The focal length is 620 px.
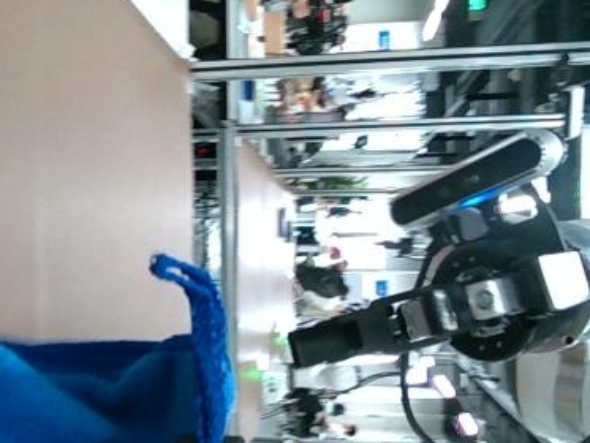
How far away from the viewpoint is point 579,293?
0.339 m

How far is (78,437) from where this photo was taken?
0.657 feet

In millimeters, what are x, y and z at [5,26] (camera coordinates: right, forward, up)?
(-317, 660, 214)

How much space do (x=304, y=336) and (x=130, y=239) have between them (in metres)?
0.731

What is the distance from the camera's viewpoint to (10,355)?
23.3 centimetres

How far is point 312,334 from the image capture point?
368mm

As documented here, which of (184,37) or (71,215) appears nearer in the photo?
(71,215)

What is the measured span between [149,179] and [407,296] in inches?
34.93

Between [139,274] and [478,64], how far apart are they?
0.810 m

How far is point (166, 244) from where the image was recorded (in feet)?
4.135

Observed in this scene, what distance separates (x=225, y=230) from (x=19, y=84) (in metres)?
1.337

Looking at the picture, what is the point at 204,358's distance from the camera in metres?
0.156

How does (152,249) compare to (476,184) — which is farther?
(152,249)

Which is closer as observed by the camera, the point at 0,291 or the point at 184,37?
the point at 0,291

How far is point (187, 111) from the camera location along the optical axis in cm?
145.8

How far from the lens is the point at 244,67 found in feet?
4.580

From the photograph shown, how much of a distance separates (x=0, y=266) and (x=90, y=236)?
24.5cm

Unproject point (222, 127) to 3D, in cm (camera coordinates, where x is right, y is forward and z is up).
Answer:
(-24.2, 203.0, 30.7)

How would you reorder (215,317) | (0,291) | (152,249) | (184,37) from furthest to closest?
(184,37), (152,249), (0,291), (215,317)

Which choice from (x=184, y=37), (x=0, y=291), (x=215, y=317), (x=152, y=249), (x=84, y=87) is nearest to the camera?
(x=215, y=317)

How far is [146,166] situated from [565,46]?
86.4cm

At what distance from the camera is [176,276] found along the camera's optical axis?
0.521 feet

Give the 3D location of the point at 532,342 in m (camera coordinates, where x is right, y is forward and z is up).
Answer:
(0.128, 0.338, -0.066)
